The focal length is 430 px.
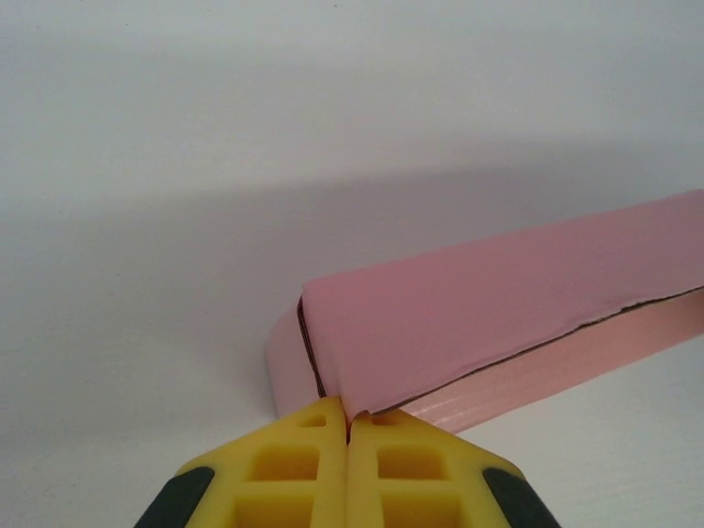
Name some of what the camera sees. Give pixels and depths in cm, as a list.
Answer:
- folded pink box (495, 297): 10.4 cm

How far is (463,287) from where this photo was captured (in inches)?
4.12

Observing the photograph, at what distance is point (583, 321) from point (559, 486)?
5.82 inches

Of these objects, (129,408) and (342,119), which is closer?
(129,408)

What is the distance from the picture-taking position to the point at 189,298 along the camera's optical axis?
0.188m

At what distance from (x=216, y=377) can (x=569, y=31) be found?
1.073 feet

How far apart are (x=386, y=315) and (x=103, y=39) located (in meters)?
0.212

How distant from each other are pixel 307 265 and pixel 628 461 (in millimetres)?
194

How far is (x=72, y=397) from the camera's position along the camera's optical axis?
166 millimetres

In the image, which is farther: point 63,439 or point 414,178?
point 414,178

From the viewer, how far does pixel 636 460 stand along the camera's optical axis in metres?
0.222

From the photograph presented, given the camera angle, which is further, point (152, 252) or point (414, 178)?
point (414, 178)

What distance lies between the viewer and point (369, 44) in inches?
9.99

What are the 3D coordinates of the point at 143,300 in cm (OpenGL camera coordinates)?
(-8.7, -1.6, -18.3)

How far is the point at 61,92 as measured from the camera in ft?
0.649

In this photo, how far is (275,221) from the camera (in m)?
0.208

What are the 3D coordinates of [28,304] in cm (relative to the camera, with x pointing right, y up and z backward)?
(-12.8, -1.6, -17.1)

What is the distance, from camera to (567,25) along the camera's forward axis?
306 millimetres
